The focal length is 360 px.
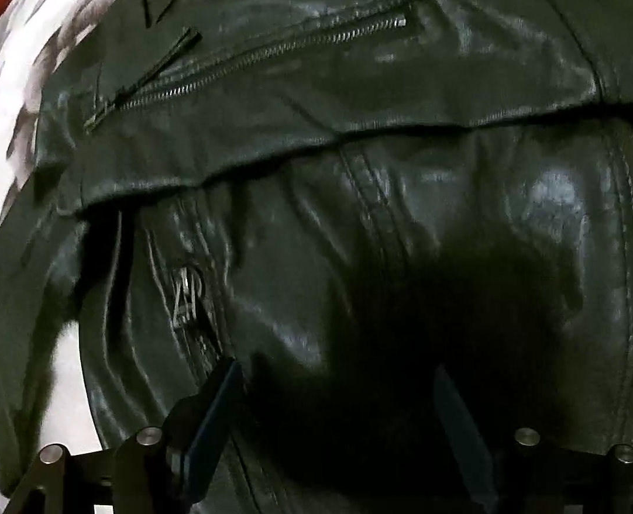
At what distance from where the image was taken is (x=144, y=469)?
0.196 feet

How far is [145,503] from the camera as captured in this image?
0.162 ft

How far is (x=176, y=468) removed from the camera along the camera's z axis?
6.5cm

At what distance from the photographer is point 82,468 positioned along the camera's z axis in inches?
2.49

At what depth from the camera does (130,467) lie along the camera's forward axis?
6.0 centimetres

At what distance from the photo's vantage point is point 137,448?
67mm
